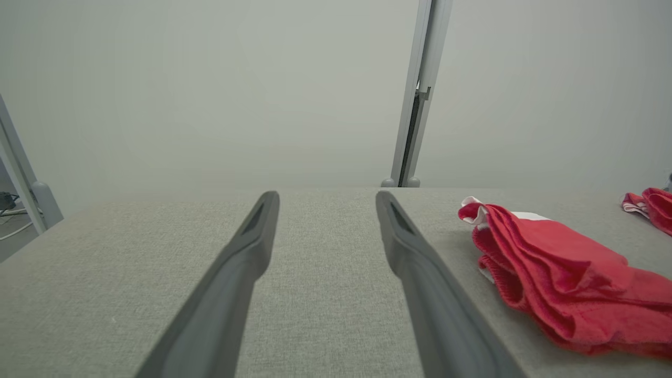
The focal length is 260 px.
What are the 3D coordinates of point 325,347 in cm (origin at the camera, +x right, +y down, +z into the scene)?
(-0.8, 11.6, 19.5)

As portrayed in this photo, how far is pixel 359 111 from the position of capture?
70.2 centimetres

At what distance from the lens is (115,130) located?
26.91 inches

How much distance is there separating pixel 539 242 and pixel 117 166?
3.234 ft

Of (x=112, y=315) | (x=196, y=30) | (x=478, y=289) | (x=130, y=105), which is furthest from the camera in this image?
(x=130, y=105)

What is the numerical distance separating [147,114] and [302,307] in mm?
728

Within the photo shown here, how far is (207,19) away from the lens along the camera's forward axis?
1.878ft

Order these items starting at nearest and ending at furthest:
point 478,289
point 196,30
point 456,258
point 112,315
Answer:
1. point 112,315
2. point 478,289
3. point 456,258
4. point 196,30

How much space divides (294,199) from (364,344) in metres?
0.25

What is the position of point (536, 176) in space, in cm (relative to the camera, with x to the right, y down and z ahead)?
(68.9, -7.8, 84.8)

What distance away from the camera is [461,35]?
2.047 feet

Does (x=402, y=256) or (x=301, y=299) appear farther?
(x=301, y=299)

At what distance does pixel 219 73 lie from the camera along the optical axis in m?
0.63

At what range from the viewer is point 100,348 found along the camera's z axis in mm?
182

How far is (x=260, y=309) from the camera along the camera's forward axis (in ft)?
0.73

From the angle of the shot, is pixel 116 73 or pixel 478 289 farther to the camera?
pixel 116 73

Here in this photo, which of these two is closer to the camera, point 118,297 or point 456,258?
point 118,297

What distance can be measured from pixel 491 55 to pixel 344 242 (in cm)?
67.9

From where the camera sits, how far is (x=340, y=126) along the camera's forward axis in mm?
722

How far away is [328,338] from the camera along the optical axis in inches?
7.91

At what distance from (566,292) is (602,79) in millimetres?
894

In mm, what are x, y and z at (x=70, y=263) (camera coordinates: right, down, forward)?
(-287, 70, 260)

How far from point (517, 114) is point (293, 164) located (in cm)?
68.3
